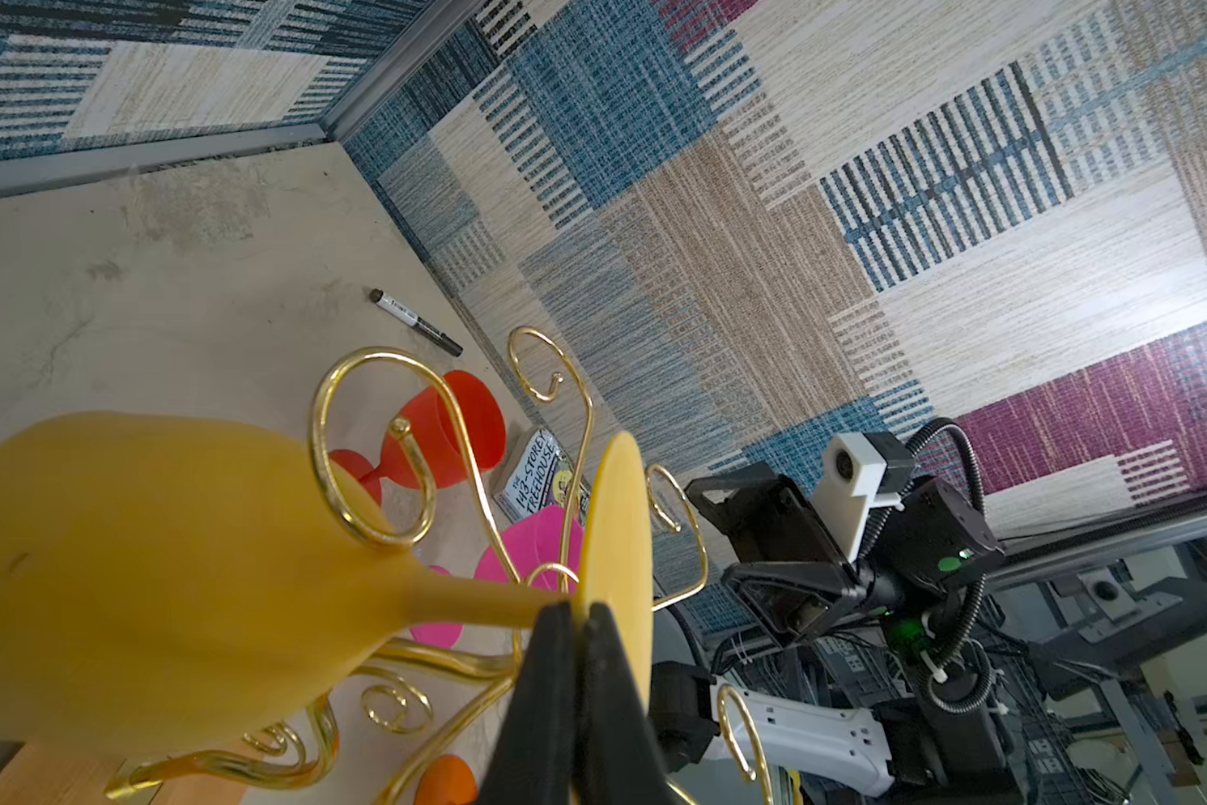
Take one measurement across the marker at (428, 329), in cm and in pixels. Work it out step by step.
Physical size ≈ 14.3 cm
Edges: (371, 291), (462, 353)
Size in pixels = √((462 - 371)² + (353 - 291)²) = 110 px
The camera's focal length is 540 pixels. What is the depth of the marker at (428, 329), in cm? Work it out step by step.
Depth = focal length × physical size / size in pixels = 540 × 14.3 / 110 = 70.2 cm
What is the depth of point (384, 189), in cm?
81.7
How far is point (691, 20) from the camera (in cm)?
63.6
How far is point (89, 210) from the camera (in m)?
0.44
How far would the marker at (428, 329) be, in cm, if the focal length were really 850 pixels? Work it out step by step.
Depth = focal length × physical size / size in pixels = 850 × 14.3 / 110 = 110.5 cm
